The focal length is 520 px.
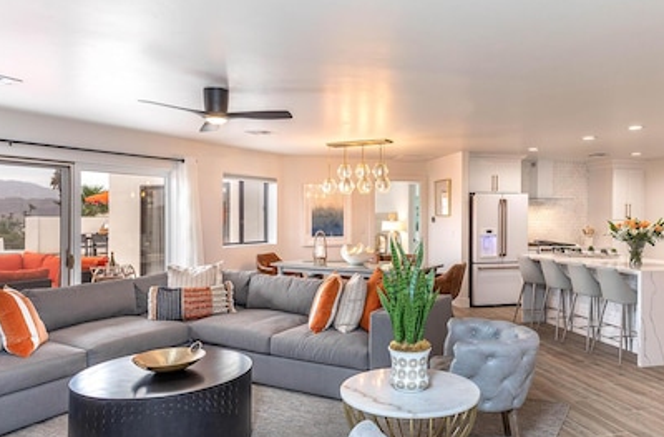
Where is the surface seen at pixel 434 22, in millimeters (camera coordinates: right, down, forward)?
(557, -1056, 2750)

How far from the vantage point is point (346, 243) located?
9128 millimetres

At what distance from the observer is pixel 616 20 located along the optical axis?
260cm

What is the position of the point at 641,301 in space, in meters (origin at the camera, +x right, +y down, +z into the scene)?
(3.06, 0.82, 4.79)

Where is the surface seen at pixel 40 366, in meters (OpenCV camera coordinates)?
(-1.98, 1.02, 3.80)

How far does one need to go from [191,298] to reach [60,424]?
5.03 feet

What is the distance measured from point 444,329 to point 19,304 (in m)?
3.28

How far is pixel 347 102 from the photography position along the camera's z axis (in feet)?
15.4

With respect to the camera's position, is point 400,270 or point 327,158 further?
point 327,158

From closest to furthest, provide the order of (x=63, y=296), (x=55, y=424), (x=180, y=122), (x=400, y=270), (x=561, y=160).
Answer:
(x=400, y=270), (x=55, y=424), (x=63, y=296), (x=180, y=122), (x=561, y=160)

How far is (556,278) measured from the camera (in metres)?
5.98

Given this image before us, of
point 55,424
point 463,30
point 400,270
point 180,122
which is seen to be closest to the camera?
point 400,270

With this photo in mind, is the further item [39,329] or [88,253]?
[88,253]

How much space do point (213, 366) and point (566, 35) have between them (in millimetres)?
3000

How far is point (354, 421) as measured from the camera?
241 centimetres

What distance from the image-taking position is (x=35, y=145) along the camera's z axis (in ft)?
19.2

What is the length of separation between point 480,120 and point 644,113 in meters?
1.61

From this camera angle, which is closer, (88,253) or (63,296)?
(63,296)

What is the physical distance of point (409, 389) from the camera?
2.36 metres

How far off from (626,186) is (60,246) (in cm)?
854

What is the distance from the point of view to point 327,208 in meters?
9.16

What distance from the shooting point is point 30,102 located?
517cm

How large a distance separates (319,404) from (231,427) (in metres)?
1.02
